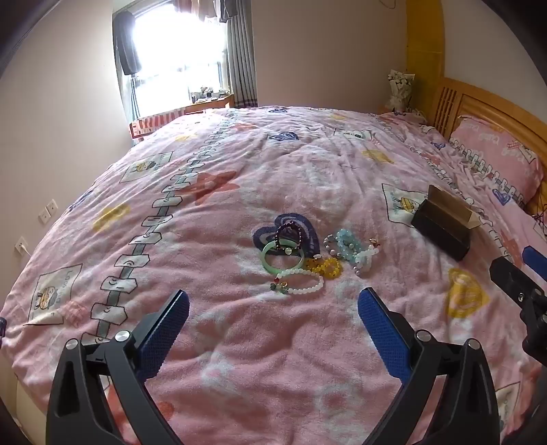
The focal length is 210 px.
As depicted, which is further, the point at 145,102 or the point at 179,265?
the point at 145,102

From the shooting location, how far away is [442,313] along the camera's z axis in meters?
0.251

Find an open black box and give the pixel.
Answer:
(441,223)

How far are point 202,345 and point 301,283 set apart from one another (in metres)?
0.177

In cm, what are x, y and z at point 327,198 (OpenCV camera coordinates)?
(12.6, -8.6, 46.6)

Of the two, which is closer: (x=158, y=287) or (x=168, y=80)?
(x=158, y=287)

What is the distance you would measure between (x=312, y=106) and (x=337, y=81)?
0.367m

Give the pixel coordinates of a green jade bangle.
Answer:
[283, 257]

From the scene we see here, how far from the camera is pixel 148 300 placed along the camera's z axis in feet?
0.940

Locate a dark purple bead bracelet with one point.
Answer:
(290, 236)

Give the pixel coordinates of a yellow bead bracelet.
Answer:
(327, 267)

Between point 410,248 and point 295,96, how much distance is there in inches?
74.08

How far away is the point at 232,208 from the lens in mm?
448

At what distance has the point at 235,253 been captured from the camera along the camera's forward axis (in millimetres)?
368

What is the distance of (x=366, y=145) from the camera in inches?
29.04

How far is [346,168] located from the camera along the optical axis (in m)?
0.580

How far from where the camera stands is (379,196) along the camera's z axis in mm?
473

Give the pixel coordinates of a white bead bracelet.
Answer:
[304,281]

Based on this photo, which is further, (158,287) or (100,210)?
(100,210)

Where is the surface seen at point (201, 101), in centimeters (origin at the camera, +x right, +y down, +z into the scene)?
(-71.8, -135.8, 173.4)

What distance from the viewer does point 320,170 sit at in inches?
22.50

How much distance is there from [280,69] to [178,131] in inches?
50.06
